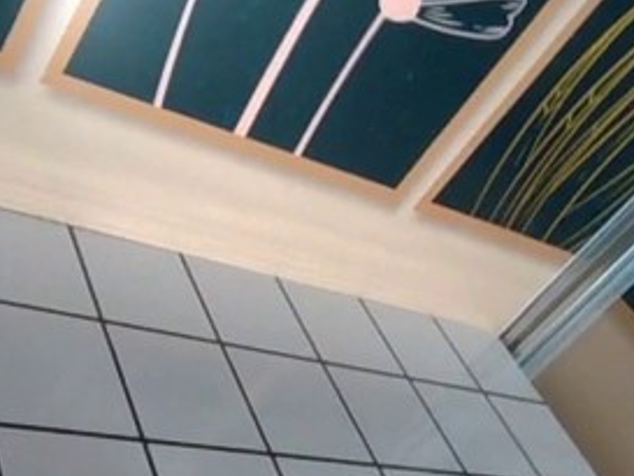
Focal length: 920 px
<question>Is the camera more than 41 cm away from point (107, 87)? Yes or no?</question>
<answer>Yes.</answer>
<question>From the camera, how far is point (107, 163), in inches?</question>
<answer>25.1 in.</answer>
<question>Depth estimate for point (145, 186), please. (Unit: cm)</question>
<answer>66.6 cm.</answer>
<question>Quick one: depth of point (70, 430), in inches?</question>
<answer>19.6 in.</answer>
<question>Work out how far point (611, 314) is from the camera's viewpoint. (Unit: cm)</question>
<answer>94.2 cm.</answer>
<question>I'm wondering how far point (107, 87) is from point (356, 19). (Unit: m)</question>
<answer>0.176 m.</answer>
